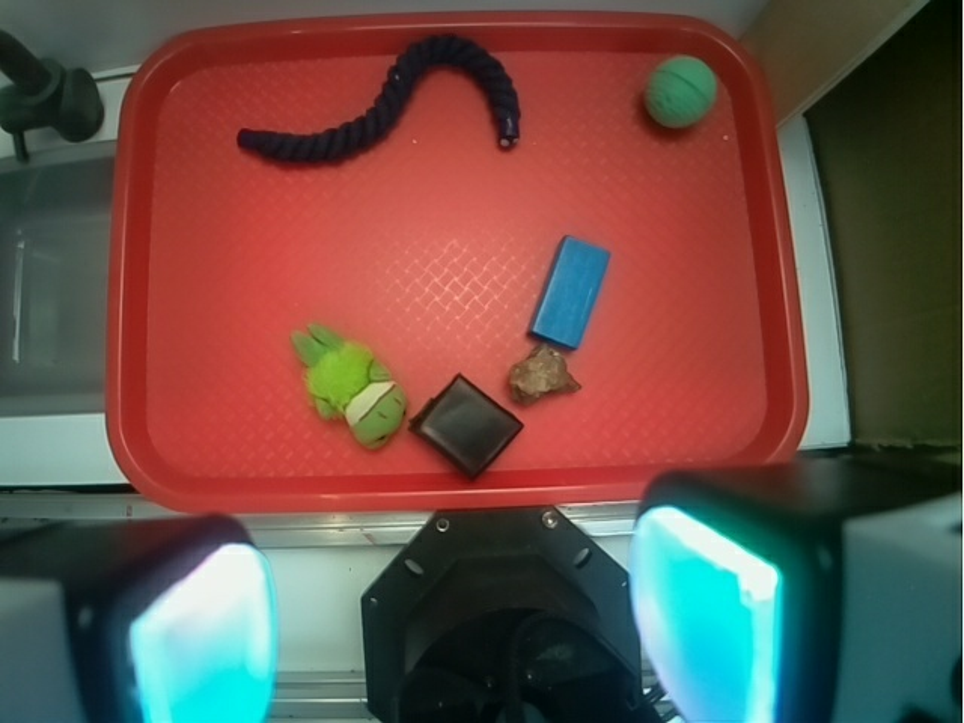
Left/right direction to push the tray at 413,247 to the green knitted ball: right.
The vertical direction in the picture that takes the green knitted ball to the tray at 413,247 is down.
